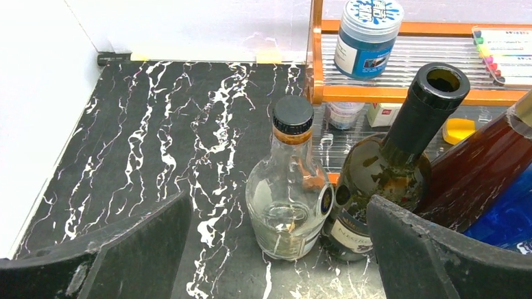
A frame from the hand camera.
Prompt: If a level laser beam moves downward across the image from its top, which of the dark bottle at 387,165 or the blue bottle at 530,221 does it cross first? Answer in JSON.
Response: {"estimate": "the dark bottle"}

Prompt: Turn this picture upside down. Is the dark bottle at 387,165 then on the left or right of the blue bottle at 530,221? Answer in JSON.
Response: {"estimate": "right"}

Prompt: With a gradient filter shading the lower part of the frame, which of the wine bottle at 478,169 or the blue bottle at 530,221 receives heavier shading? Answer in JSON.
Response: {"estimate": "the blue bottle"}

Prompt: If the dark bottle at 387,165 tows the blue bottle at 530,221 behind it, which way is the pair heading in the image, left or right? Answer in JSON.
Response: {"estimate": "left"}

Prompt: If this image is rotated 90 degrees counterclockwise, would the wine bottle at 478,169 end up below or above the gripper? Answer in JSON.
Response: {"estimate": "above"}

